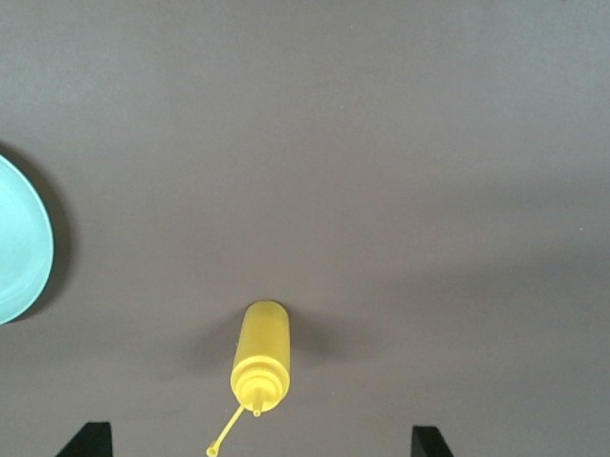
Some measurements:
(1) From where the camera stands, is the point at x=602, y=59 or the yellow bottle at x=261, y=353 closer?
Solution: The yellow bottle at x=261, y=353.
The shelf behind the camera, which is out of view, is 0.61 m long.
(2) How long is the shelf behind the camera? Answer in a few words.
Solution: 0.61 m long
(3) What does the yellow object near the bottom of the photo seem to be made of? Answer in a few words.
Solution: Plastic, by the look of it
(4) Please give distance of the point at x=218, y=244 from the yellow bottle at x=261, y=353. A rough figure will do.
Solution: 150 millimeters.
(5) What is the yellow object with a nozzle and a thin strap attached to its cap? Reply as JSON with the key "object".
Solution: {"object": "squeeze bottle"}
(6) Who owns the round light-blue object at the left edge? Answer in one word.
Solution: Unknown
